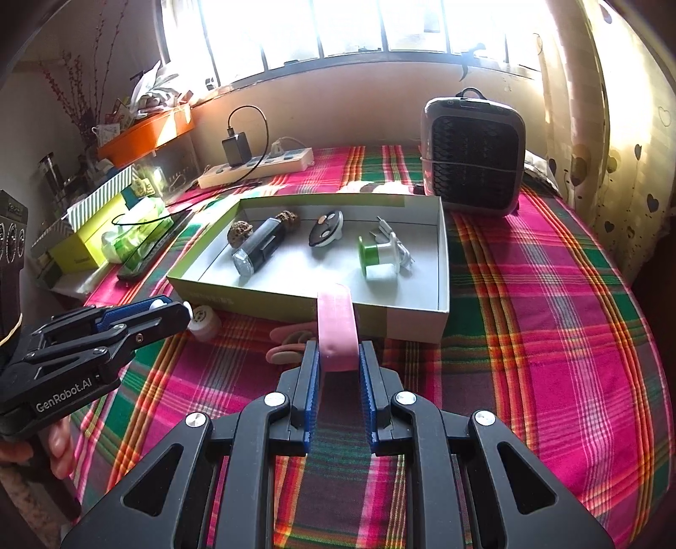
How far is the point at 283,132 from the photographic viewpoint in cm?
54.0

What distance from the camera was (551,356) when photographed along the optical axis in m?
0.136

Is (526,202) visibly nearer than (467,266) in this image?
No

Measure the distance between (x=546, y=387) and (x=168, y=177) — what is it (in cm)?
75.6

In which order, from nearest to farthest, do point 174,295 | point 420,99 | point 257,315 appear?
point 257,315 < point 174,295 < point 420,99

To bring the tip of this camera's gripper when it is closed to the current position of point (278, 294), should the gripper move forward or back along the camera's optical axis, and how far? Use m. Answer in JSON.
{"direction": "forward", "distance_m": 0.042}

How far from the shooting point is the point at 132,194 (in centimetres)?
50.5

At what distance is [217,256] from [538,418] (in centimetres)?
33.4

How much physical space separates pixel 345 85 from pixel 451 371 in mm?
570

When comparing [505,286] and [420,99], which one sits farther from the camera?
[420,99]

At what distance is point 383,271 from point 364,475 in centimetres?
16.0

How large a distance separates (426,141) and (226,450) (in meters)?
0.295

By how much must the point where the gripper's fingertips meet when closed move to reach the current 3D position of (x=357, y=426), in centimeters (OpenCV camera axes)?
(1.2, 4.8, 0.7)

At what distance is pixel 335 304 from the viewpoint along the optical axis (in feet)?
0.414

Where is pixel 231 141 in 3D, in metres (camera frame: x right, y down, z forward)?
(-0.208, -0.282, 0.431)

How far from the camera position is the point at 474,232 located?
24.3 cm

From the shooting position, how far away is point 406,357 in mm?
163

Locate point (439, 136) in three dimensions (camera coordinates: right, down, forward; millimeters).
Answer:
(105, -149, 218)

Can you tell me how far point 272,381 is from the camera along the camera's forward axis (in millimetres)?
165

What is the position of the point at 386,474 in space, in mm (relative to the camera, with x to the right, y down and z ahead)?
(28, 105, 112)

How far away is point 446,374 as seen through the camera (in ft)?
0.488

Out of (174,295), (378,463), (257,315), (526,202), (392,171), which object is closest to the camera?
(378,463)

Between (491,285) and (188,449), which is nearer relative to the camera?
(188,449)

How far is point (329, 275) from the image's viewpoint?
22.9 cm

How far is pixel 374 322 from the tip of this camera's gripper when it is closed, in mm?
42

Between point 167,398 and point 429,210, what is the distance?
29.6 cm

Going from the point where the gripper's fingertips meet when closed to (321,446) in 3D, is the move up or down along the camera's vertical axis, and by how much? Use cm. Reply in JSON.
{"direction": "down", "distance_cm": 5.8}
